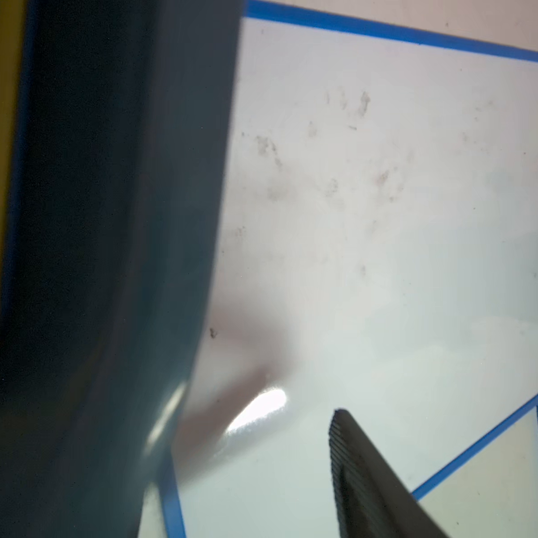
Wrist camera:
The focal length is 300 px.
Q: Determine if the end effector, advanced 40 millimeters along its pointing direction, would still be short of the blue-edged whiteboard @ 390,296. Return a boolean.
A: True
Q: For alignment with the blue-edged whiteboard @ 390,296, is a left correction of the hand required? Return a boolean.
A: False
